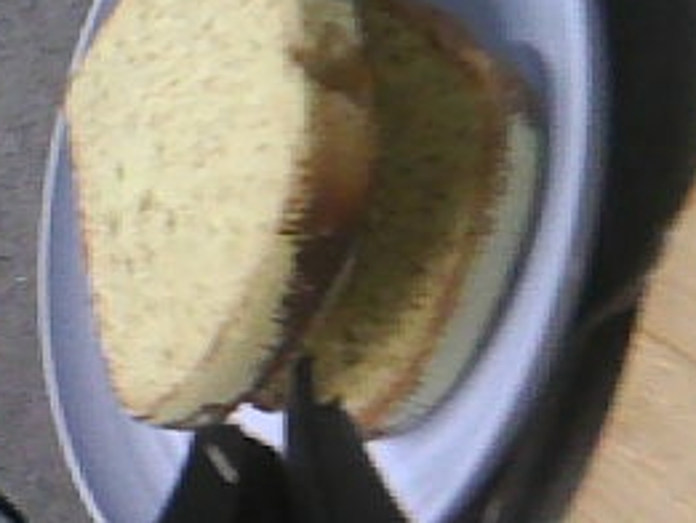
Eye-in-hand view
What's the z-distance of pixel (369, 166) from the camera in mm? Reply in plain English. Seen from the camera, pixel (369, 166) lies at a depth of 275 millimeters.
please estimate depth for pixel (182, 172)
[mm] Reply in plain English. The picture puts pixel (182, 172) at a depth of 305 millimeters.
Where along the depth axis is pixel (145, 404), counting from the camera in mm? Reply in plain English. The depth of pixel (145, 404) is 300 millimeters.
